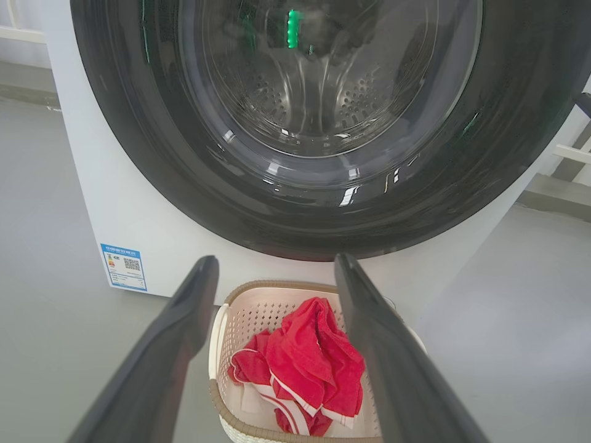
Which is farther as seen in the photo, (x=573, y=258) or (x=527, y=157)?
(x=573, y=258)

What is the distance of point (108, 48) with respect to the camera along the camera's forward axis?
30.8 cm

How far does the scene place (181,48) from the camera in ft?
1.121

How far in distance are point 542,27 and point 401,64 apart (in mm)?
125

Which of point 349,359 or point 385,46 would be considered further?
point 349,359

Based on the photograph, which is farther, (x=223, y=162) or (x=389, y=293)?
(x=389, y=293)

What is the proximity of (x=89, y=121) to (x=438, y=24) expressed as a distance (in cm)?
43.4

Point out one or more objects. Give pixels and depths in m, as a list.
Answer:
- washing machine door [128, 123]: 0.353 m
- blue-topped label [123, 267]: 0.552 m

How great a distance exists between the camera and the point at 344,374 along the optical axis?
43.6 cm

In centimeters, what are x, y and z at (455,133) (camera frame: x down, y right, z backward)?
(-9.7, 17.8, -34.2)

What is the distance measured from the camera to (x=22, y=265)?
603 mm

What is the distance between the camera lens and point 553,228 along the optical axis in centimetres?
129.8

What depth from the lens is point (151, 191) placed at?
443mm

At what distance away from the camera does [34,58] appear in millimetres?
1191

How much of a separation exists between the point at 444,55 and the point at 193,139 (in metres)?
0.298

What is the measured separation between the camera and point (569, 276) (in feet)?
3.432

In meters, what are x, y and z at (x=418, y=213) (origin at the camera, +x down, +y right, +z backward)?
(-0.010, 0.156, -0.385)

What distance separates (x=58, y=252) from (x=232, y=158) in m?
0.553
